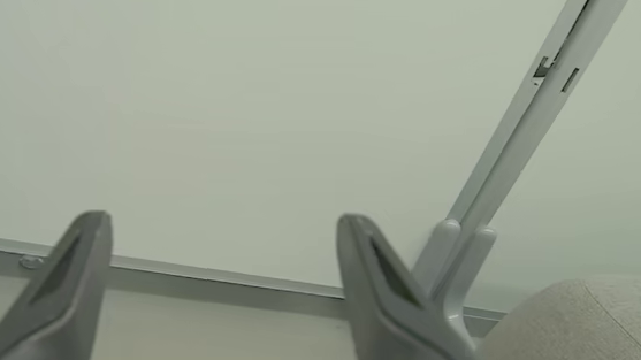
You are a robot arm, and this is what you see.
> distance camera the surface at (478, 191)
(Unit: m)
Roughly 0.861 metres.
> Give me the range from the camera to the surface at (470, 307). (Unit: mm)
977 millimetres from the camera.
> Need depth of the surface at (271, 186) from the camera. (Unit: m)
It's 0.752 metres away.
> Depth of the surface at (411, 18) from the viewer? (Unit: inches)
Around 27.4 inches.
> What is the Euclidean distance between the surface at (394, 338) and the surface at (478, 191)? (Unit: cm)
My estimate is 80.3 centimetres.
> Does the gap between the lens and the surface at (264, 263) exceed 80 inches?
No
